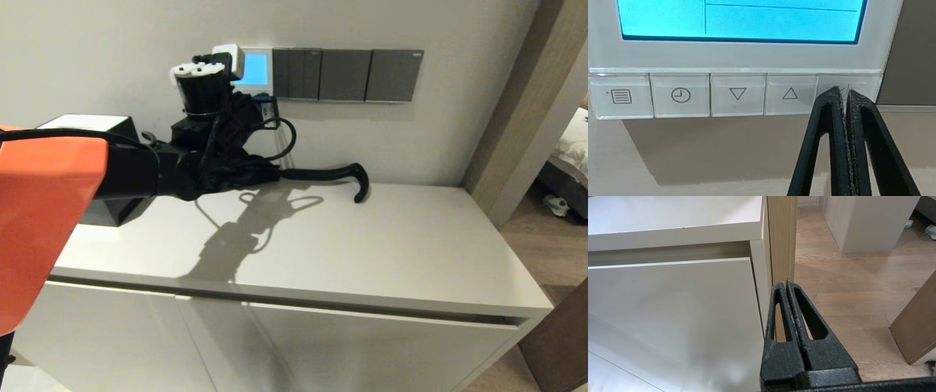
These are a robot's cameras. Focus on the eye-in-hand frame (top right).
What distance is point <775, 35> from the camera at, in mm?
Point <775, 35> is at a depth of 110 millimetres.
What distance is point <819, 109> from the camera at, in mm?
Point <819, 109> is at a depth of 113 millimetres.
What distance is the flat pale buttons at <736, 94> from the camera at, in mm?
The flat pale buttons at <736, 94> is at a depth of 118 millimetres.
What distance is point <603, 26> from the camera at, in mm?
Point <603, 26> is at a depth of 104 millimetres.
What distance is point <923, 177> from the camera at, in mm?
Point <923, 177> is at a depth of 174 millimetres.
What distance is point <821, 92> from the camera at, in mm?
Point <821, 92> is at a depth of 122 millimetres.
